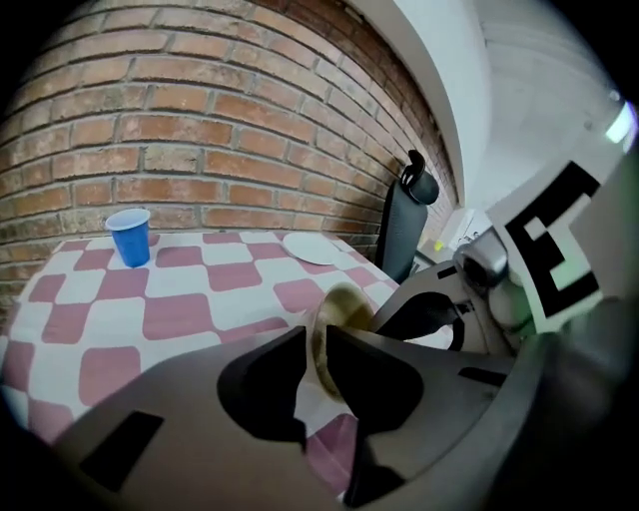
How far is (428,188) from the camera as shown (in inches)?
22.52

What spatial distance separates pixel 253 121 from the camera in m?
0.244

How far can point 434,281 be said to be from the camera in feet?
0.338

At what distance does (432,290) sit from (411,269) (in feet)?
3.049

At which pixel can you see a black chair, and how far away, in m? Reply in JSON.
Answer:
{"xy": [405, 224], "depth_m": 0.577}

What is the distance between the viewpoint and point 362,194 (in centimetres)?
55.8

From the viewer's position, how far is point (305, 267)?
0.323 metres

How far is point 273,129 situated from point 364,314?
399 mm

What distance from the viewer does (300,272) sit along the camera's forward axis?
0.303 m

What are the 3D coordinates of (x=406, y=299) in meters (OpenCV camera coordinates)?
(0.075, 0.039, 0.116)

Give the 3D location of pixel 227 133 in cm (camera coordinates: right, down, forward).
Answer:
(-18.6, -24.7, 23.1)

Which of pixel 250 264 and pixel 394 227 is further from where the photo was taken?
pixel 394 227

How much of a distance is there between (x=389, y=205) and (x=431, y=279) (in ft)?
1.340

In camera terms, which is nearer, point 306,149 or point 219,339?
point 219,339

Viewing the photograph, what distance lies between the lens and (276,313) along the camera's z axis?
0.202 metres

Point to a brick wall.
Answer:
(200,129)

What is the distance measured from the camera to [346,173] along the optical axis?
459mm

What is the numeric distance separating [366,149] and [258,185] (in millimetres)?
384
